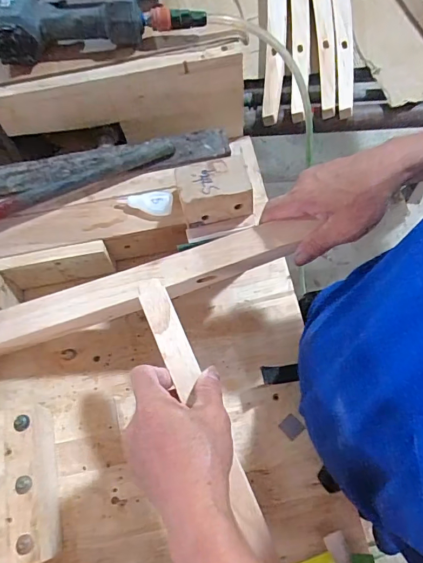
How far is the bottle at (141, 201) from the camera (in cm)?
58.2
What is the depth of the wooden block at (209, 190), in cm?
47.7
